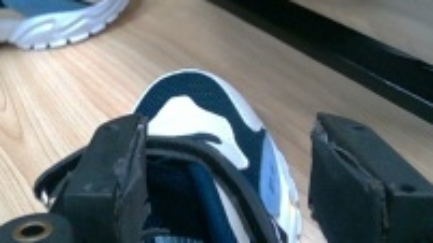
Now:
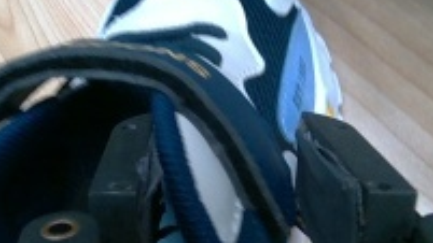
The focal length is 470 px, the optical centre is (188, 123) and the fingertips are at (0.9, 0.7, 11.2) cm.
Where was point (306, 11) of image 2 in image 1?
[269, 132]
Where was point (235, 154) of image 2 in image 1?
[244, 203]
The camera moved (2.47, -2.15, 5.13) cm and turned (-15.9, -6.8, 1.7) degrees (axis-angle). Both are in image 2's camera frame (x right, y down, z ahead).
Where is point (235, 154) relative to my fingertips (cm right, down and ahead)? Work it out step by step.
In image 1: (244, 203)
Lens distortion: small
Corrected for the turn = (244, 203) rotated by (15.9, 6.8, -1.7) degrees = (302, 69)
Parallax in y = 69 − 154 = -85 px
Pixels from centre = 69 − 123 = -54 px
Depth = (focal length × move down − pixels from centre × move ahead) / parallax = (470 × (-2.15) − (-54) × 5.13) / (-85) = (-1010.5 − (-277.02)) / (-85) = -733.48 / (-85) = 8.6 cm
Right of the camera = (x − centre x) × depth / focal length = (235 − 188) × 8.6 / 470 = 0.9 cm
Down from the camera = (y − centre y) × depth / focal length = (154 − 123) × 8.6 / 470 = 0.6 cm
Offset = (right, down, depth) − fingertips = (0.9, 0.6, 8.6) − (0.9, 0.7, 11.2) = (0.0, -0.1, -2.6) cm
Between the fingers? yes
